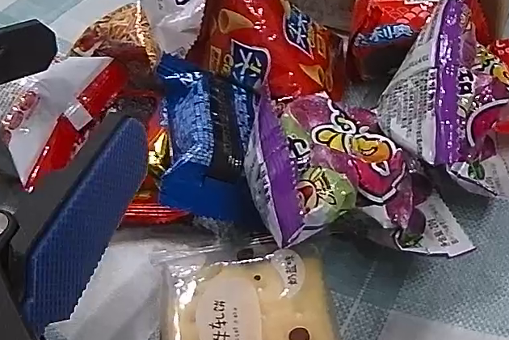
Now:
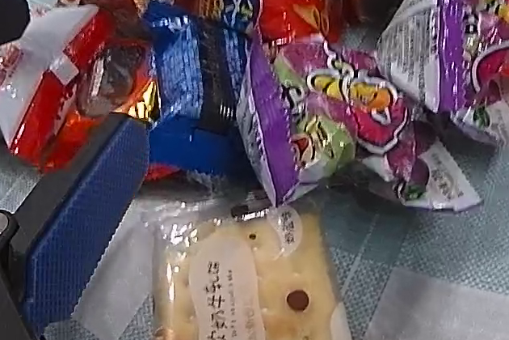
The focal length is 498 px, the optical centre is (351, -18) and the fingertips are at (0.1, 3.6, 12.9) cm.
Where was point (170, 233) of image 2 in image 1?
[177, 273]
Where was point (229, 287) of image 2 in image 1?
[233, 324]
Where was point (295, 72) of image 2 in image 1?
[300, 126]
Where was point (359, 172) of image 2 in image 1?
[359, 219]
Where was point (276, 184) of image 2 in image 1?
[283, 227]
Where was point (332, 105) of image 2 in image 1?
[335, 157]
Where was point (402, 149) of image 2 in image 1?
[400, 199]
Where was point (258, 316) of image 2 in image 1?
out of view
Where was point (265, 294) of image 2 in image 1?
[268, 331]
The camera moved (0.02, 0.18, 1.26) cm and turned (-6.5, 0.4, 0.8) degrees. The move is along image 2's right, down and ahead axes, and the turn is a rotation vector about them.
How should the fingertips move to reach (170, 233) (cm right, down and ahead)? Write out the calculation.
Match in image 1: (177, 273)
Lens distortion: too large to triangulate
Depth ≈ 15.0 cm
Right of the camera ≈ -6.4 cm
Down from the camera ≈ 8.8 cm
Offset = (right, down, depth) - fingertips = (-6.4, 8.8, 15.0) - (0.1, 3.6, 12.9) = (-6.5, 5.2, 2.1) cm
If I closed now, would that point be between the fingertips? no
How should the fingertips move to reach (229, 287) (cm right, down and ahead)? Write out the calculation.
Match in image 1: (233, 324)
Lens distortion: too large to triangulate
Depth ≈ 13.0 cm
Right of the camera ≈ -3.8 cm
Down from the camera ≈ 9.5 cm
Offset = (right, down, depth) - fingertips = (-3.8, 9.5, 13.0) - (0.1, 3.6, 12.9) = (-3.9, 5.9, 0.1) cm
If I closed now, would that point be between the fingertips? no
